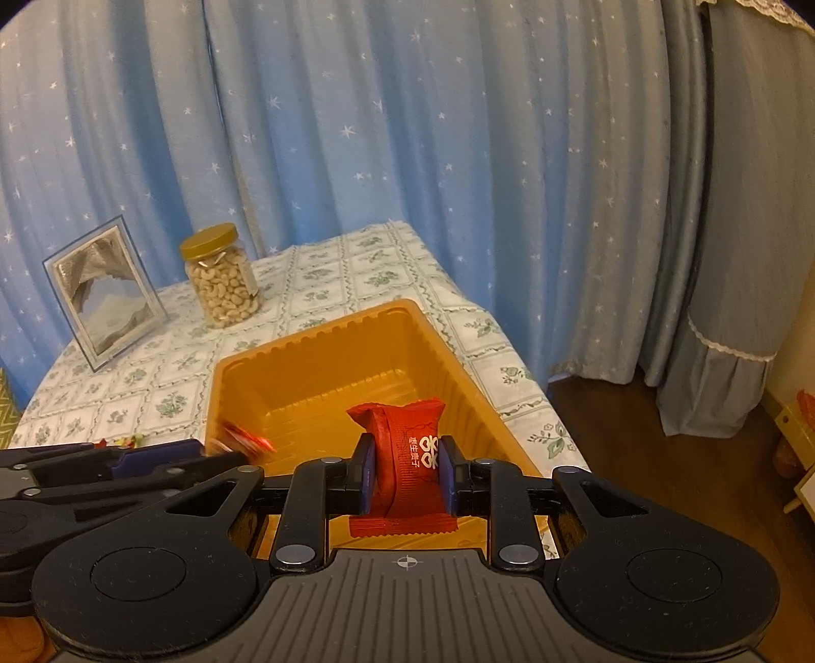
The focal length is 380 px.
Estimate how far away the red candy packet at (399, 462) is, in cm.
14.0
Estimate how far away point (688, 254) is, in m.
0.894
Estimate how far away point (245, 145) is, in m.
0.645
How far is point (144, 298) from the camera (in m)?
0.548
